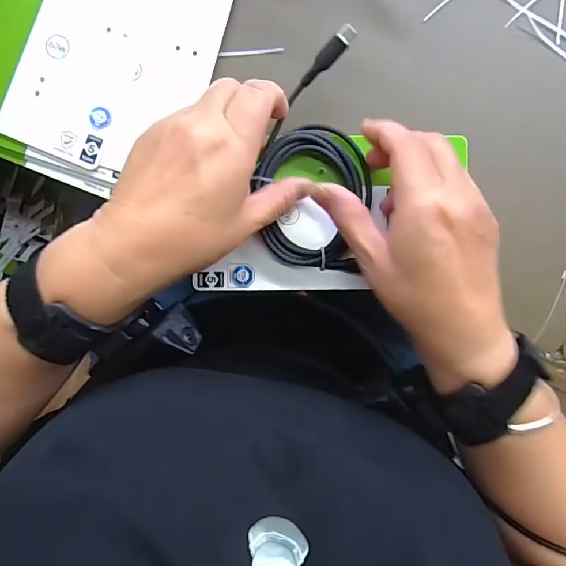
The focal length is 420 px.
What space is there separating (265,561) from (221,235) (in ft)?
0.47

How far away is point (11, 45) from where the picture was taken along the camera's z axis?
25.7 centimetres

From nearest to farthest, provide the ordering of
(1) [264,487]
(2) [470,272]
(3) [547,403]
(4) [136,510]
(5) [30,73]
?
(4) [136,510], (1) [264,487], (2) [470,272], (3) [547,403], (5) [30,73]

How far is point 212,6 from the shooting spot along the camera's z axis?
0.26m

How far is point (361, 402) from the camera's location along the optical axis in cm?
25.8

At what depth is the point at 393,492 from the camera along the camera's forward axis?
7.47 inches

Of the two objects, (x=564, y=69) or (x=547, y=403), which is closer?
(x=547, y=403)

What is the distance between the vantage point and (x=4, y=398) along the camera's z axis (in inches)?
8.86

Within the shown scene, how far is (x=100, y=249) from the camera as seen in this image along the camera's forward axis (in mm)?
200

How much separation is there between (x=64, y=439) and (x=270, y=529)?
0.328 ft

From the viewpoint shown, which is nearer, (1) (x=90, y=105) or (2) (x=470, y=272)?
(2) (x=470, y=272)

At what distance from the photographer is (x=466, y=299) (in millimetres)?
210

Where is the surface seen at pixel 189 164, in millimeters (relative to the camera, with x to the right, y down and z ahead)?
(-45, -57, 202)

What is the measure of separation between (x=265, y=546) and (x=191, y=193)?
0.512 feet

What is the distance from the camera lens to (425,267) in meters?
0.21

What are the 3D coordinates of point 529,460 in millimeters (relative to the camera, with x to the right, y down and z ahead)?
(145, 104, 245)

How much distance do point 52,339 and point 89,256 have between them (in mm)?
45

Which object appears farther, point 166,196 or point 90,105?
point 90,105

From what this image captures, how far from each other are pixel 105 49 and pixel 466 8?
234mm

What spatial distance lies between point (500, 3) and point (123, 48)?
24.2 cm

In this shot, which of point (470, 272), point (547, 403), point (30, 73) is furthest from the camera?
point (30, 73)

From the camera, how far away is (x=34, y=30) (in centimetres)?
25.8

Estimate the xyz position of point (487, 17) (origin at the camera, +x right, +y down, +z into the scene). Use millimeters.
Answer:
(135, -175, 275)
